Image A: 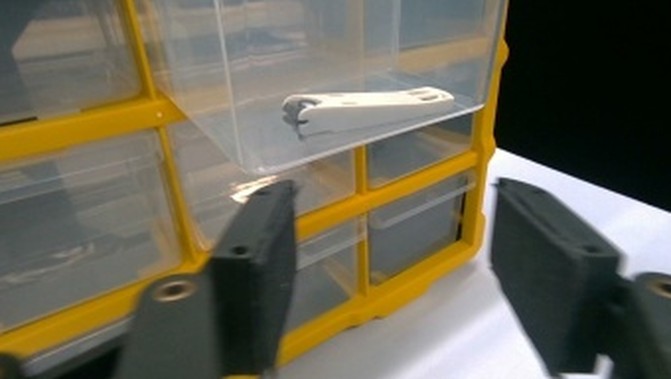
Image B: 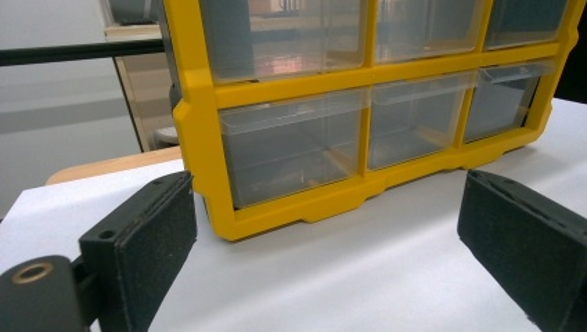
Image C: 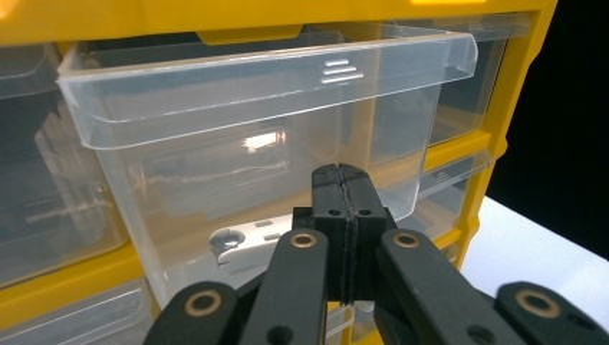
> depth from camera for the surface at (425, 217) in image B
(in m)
0.258 meters
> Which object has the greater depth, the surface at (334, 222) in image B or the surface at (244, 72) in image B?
The surface at (334, 222) in image B
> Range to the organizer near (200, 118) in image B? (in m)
0.179 meters
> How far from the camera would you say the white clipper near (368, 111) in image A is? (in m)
0.154 meters
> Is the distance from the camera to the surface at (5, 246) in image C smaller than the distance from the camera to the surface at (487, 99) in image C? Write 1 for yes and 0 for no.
1
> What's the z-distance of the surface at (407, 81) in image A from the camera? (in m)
0.271 meters
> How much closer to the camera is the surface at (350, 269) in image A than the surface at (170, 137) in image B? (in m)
0.972 meters
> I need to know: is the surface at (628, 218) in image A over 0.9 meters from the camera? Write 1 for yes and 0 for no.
0
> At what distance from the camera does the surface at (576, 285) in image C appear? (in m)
0.377 meters
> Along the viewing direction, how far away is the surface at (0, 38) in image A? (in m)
0.168 meters
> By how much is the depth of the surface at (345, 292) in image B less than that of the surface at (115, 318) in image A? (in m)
0.035 meters
